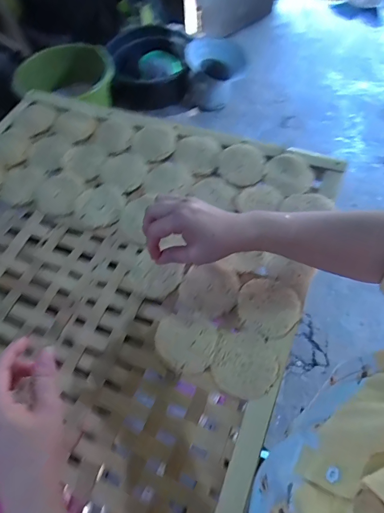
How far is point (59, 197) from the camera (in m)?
0.55
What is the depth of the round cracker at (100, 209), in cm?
54.0
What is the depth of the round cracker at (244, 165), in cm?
56.0
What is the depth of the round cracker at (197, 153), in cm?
57.8
